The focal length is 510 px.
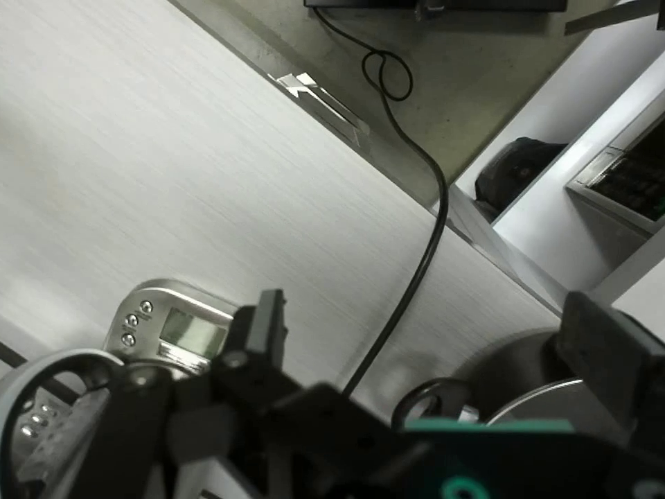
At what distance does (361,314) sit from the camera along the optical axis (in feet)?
1.786

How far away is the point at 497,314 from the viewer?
0.529 meters

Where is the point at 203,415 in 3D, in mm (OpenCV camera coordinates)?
(-28, 36, 109)

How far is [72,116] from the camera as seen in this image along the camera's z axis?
19.56 inches

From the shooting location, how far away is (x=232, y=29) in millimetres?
1361

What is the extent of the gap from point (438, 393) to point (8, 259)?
1.558 feet

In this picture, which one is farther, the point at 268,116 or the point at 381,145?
the point at 381,145

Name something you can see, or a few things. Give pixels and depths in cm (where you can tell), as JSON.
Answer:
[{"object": "black cable", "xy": [407, 299]}, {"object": "pot", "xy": [515, 357], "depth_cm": 48.8}]

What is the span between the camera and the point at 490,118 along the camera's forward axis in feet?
4.564

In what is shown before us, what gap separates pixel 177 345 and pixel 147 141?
0.726 feet

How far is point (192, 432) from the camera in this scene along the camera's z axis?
110 mm

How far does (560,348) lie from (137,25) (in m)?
0.457

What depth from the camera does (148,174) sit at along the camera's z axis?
0.511 m

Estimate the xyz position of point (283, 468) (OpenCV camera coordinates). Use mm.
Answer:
(-9, 41, 96)

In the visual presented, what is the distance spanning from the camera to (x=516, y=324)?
53.2 centimetres

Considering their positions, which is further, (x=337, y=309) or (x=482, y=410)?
(x=337, y=309)

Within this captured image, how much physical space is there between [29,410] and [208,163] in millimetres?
340

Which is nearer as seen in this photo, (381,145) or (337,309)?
(337,309)
